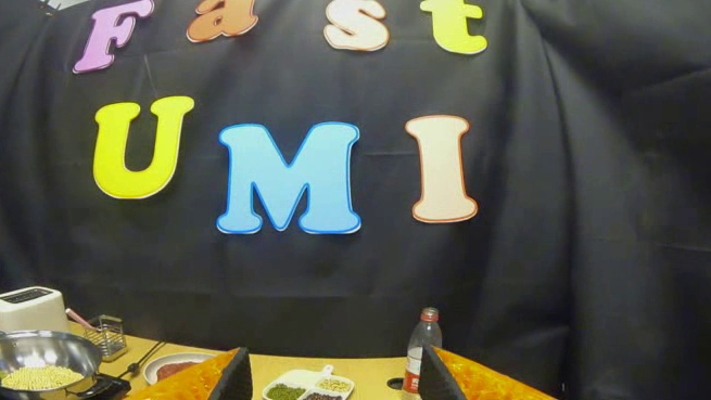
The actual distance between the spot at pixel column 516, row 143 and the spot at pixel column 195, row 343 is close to 1.049 meters.
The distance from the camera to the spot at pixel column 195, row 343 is 0.793 meters.
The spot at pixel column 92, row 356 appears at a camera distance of 0.426 meters.
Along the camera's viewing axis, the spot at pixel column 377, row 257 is 0.839 meters out.
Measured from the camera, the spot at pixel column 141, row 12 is 0.870 meters away.
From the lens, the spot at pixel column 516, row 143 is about 0.849 meters away.
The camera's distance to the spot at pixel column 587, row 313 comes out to 0.658 meters.
